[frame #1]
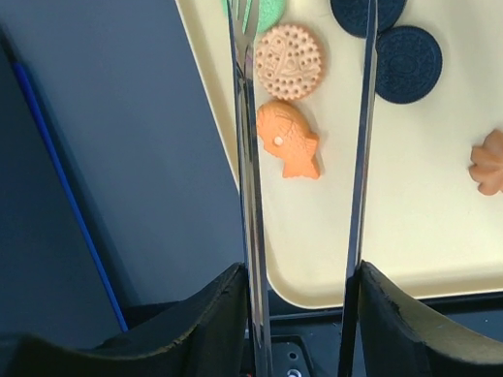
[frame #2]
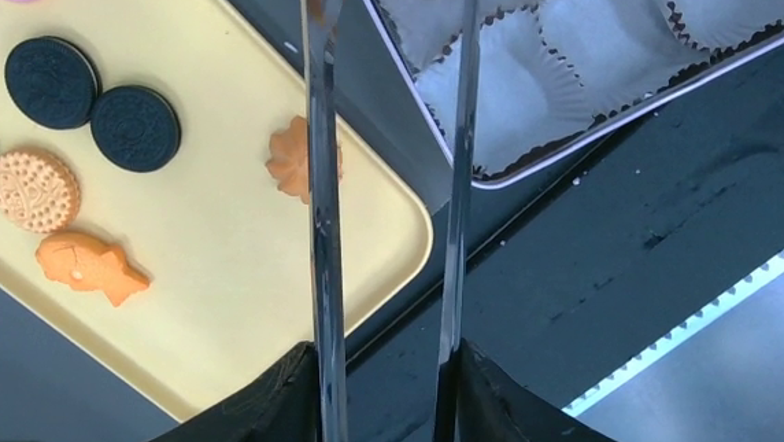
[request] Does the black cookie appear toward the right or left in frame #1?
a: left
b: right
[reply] b
